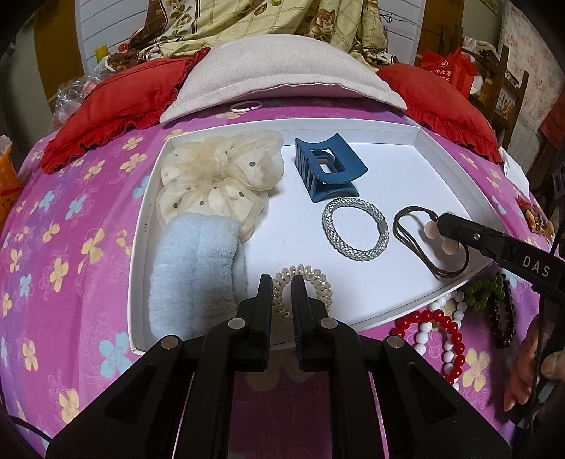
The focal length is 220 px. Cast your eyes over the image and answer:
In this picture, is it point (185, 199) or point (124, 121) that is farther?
point (124, 121)

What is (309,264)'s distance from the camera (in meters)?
0.150

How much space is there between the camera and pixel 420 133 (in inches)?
9.62

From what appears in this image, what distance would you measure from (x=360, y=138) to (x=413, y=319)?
218 millimetres

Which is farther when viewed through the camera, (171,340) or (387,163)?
(387,163)

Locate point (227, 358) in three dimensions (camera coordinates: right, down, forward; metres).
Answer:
(-0.017, 0.041, 0.060)

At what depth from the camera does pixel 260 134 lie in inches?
6.92

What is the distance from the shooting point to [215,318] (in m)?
0.097

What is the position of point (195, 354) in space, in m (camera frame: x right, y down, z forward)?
(-0.031, 0.045, 0.066)

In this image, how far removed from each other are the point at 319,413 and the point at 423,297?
108 millimetres

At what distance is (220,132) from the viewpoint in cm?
20.5

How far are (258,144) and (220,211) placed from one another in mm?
63

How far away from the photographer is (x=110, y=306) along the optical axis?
0.123 meters

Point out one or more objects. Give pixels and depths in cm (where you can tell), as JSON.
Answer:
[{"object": "white tray", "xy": [459, 170], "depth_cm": 19.5}, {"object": "light blue fluffy band", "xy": [192, 268]}, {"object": "pink flowered bedspread", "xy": [70, 247]}, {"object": "clear spiral hair tie", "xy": [310, 279]}, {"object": "grey pillow", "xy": [282, 74], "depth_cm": 26.9}, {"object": "silver braided hair tie", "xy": [356, 230]}]

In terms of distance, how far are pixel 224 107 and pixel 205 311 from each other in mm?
324

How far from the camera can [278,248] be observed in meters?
0.157

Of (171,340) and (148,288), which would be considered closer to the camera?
(171,340)

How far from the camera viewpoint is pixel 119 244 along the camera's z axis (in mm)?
154
